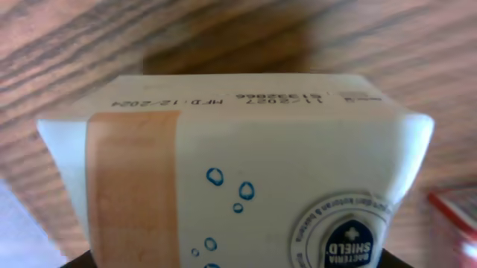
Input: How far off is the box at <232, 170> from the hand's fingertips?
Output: Approximately 4.9 cm.
